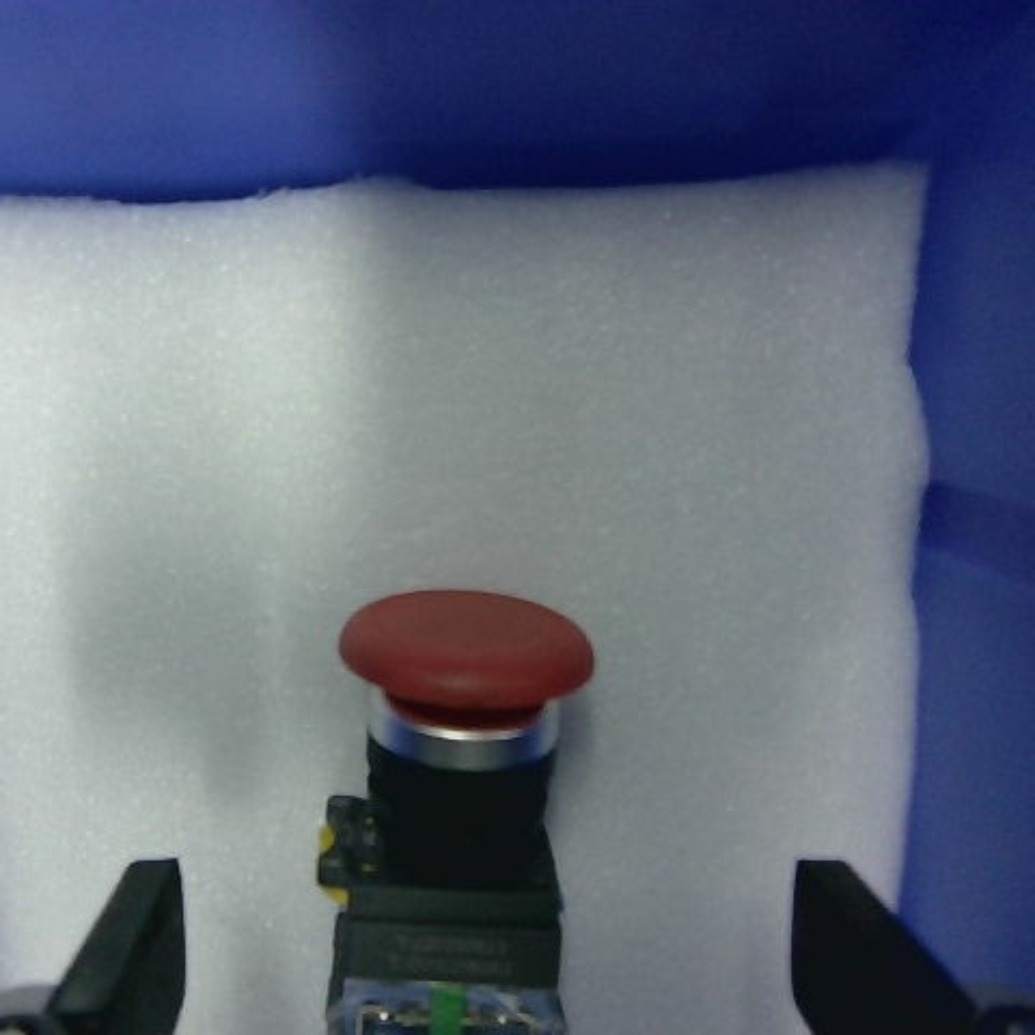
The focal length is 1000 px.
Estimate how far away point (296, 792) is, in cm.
17.7
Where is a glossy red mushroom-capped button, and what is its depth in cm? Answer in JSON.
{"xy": [449, 652], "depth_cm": 14.3}
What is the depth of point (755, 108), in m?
0.149
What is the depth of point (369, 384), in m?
0.165
